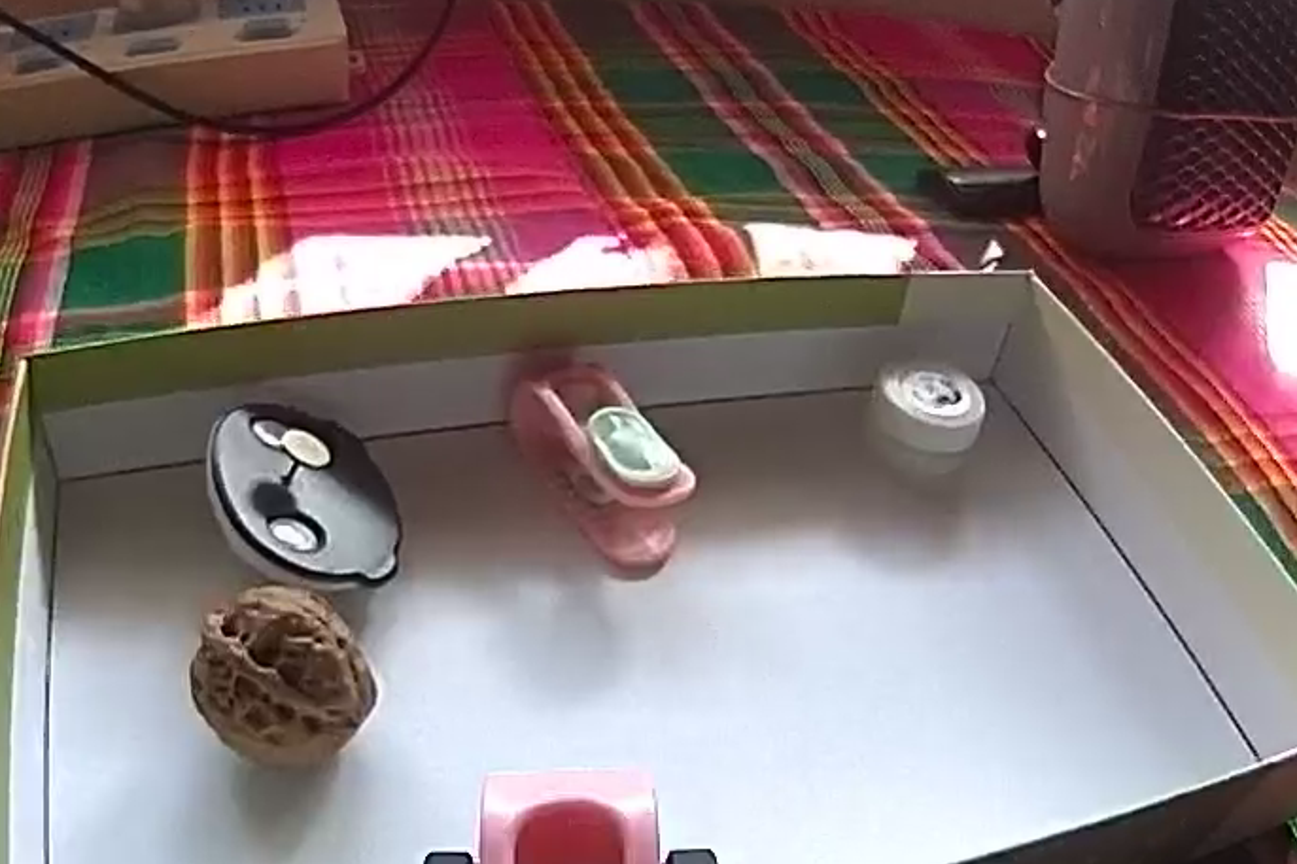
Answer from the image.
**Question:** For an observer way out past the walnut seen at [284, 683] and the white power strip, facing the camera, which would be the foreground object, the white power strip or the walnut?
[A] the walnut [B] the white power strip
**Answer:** [B]

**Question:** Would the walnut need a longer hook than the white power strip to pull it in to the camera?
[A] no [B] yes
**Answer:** [A]

